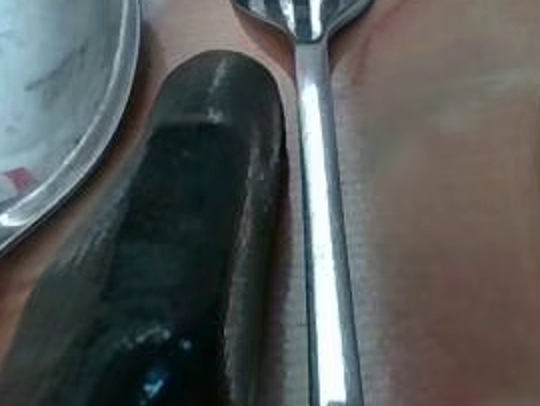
**Work out how far the fork @ (307, 61) is from the camera's viewpoint. A rough figure will do. Tell me briefly.**
Close to 11 cm.

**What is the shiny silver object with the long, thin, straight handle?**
It is a metal eating utensil.

**Judge whether the surface at (215, 187) lies more than 11 cm away from the camera.**
No

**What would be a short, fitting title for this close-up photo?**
Shiny cutlery on a table

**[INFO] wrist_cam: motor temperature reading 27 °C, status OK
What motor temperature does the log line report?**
27 °C

**Tell me which of the surface at (115, 263) and the surface at (21, 245) sits nearer to the lens. Answer in a sentence.**
It looks like the surface at (115, 263) is nearer.

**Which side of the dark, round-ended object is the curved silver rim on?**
Left

